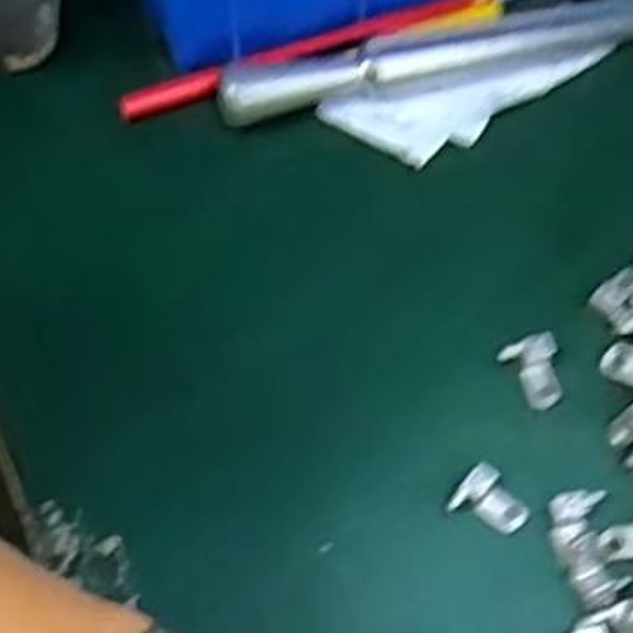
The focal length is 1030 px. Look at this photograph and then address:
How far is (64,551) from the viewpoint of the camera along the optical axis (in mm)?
337

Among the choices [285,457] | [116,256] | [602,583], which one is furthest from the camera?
[116,256]

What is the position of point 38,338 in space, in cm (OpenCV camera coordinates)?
(-10.6, 0.9, 39.1)

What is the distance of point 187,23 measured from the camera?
409mm

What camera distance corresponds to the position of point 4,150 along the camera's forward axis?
430 millimetres

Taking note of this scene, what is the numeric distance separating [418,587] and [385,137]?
185 mm

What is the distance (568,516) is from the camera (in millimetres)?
336

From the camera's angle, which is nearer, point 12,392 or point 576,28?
point 12,392

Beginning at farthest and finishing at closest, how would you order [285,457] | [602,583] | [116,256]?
1. [116,256]
2. [285,457]
3. [602,583]

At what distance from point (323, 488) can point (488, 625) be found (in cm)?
7.1

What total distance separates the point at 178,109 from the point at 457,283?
134 millimetres

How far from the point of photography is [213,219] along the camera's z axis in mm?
407

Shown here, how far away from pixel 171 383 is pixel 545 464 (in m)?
0.138

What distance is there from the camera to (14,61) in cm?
43.7

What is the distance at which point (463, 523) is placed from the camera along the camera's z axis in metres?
0.343

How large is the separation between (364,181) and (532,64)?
0.087 m

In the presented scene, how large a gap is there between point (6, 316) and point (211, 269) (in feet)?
0.267

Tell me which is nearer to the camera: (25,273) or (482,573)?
(482,573)

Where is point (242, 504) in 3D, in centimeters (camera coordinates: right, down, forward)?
(-2.6, 6.5, 35.1)

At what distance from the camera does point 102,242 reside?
40.7 cm

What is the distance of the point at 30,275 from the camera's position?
1.330 feet

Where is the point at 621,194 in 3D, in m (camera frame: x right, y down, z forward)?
(0.119, -0.048, 0.410)

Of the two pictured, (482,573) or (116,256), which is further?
(116,256)
